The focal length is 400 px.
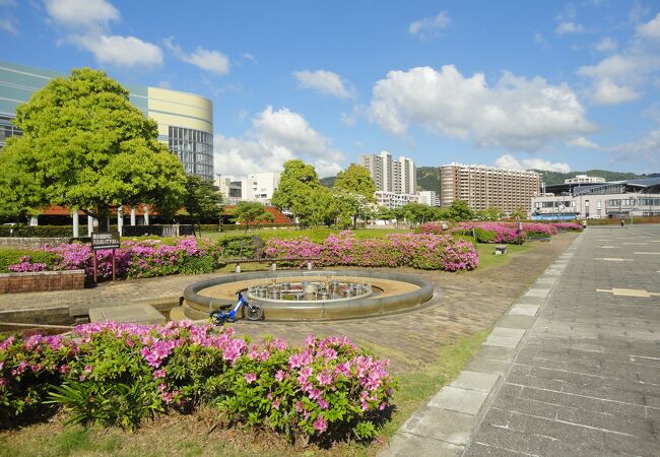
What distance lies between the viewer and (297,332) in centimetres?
741

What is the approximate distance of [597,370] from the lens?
545 cm

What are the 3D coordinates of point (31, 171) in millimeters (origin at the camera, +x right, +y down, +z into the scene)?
(-17532, -3375, 23312)

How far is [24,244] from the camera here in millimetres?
24906

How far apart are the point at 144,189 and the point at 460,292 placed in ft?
69.4

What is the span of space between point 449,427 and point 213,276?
41.0ft

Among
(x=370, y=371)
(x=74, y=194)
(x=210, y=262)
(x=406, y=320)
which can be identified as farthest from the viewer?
(x=74, y=194)

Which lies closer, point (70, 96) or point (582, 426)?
point (582, 426)

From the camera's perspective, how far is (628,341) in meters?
6.74

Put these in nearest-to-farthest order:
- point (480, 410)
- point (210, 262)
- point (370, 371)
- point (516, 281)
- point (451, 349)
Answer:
point (370, 371) → point (480, 410) → point (451, 349) → point (516, 281) → point (210, 262)

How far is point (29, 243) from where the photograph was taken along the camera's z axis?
2500 centimetres

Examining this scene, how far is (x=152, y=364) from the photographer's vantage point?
3986mm

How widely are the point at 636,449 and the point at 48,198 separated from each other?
93.5 feet

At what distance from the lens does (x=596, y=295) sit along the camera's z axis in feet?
36.3

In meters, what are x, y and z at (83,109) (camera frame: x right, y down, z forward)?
(-15.18, -7.36, 24.44)

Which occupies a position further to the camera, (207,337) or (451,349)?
(451,349)

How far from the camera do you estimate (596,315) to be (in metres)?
8.69

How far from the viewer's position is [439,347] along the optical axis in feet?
21.6

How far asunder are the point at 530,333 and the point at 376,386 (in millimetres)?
5043

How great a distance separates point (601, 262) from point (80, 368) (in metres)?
21.5

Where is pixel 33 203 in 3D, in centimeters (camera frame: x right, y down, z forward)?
(-1824, -153, 2434)

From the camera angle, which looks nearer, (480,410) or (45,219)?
(480,410)

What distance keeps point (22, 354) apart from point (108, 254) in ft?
36.9
